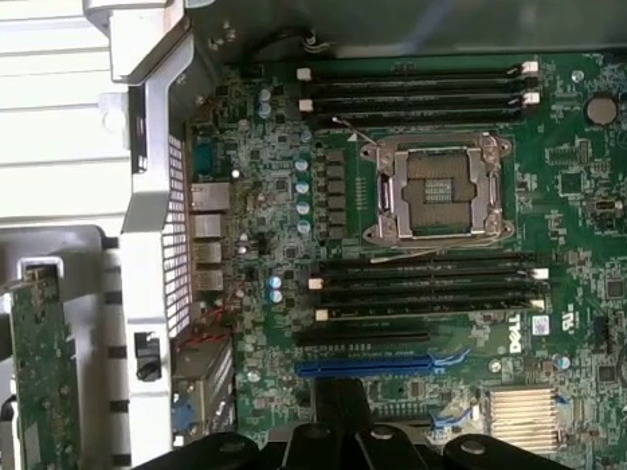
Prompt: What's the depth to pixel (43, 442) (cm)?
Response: 31.7 cm

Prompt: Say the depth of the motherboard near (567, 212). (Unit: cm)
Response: 36.3 cm

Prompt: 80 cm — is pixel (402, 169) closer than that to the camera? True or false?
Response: true

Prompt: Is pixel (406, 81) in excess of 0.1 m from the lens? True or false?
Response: true

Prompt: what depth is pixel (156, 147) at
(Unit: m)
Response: 0.220 m

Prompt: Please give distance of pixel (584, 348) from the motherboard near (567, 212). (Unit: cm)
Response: 9.4 cm

